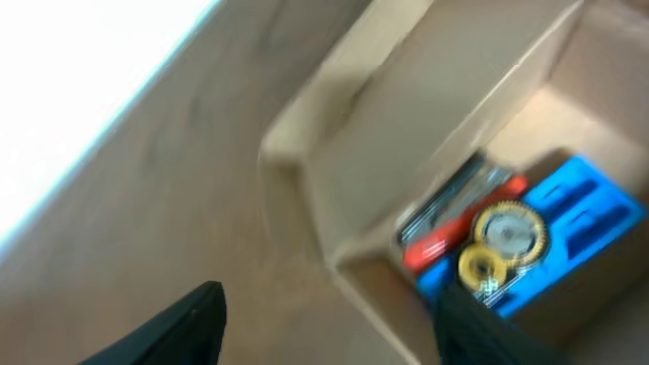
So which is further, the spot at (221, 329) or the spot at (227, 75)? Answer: The spot at (227, 75).
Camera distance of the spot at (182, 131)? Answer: 0.395 metres.
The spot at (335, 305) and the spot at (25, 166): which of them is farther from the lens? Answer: The spot at (25, 166).
